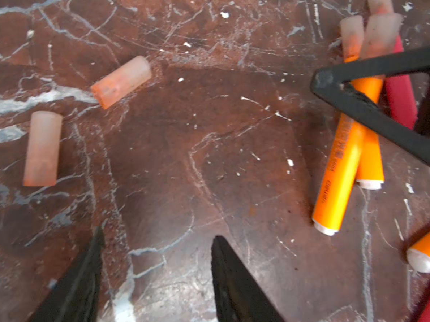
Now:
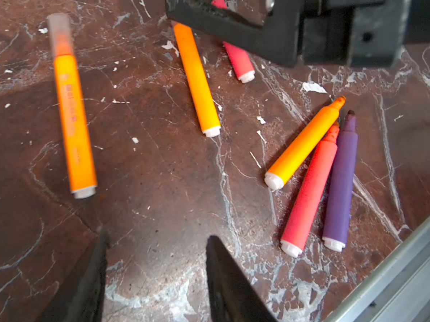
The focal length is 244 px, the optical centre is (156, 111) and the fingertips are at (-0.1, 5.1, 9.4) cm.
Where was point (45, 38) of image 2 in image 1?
[225, 23]
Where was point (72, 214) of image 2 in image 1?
[221, 218]
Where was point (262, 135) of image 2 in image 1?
[409, 206]
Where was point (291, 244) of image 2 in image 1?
out of view
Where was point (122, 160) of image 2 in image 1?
[275, 178]
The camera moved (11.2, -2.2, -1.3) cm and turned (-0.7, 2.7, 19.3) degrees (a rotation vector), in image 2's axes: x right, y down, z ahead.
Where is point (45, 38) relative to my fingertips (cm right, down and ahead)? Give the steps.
In image 1: (225, 23)
Lens distortion: small
With the camera's turn undone = (225, 23) rotated by (0.7, -2.7, -19.3) degrees = (180, 5)
Disparity in x = 180 − 45 = 135 px
Pixels from centre = 180 − 156 = 24 px
Depth = (focal length × move right − pixels from centre × move ahead) ÷ disparity = (244 × 11.2 − 24 × (-1.3)) ÷ 135 = (2732.8 − (-31.2)) ÷ 135 = 2764 ÷ 135 = 20.5 cm
Right of the camera ≈ -9.3 cm
Down from the camera ≈ -5.8 cm
Offset = (right, down, depth) − fingertips = (-9.3, -5.8, 20.5) − (-0.1, 5.1, 9.4) = (-9.2, -10.9, 11.1) cm
Would the fingertips close on that exact spot? no
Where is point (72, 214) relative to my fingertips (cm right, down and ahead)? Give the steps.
In image 1: (221, 218)
Lens distortion: small
With the camera's turn undone = (221, 218) rotated by (0.7, -2.7, -19.3) degrees = (239, 188)
Disparity in x = 239 − 72 = 167 px
Pixels from centre = 239 − 156 = 83 px
Depth = (focal length × move right − pixels from centre × move ahead) ÷ disparity = (244 × 11.2 − 83 × (-1.3)) ÷ 167 = (2732.8 − (-107.9)) ÷ 167 = 2840.7 ÷ 167 = 17.0 cm
Right of the camera ≈ -5.9 cm
Down from the camera ≈ 6.7 cm
Offset = (right, down, depth) − fingertips = (-5.9, 6.7, 17.0) − (-0.1, 5.1, 9.4) = (-5.8, 1.6, 7.6) cm
Would the fingertips close on that exact spot? no
